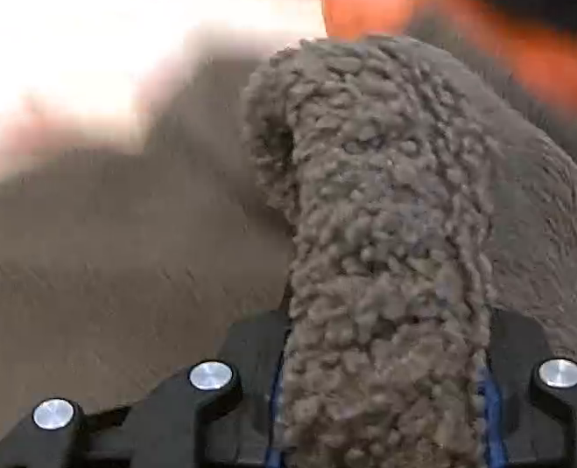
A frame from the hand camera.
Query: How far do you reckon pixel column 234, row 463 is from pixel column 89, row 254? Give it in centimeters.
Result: 17.4
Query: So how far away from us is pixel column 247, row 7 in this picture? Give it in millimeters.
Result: 519
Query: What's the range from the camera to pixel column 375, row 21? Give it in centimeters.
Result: 38.2
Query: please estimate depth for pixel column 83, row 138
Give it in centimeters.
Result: 26.4
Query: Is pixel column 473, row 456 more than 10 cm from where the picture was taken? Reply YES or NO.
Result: NO
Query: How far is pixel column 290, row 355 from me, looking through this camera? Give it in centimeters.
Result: 8.9
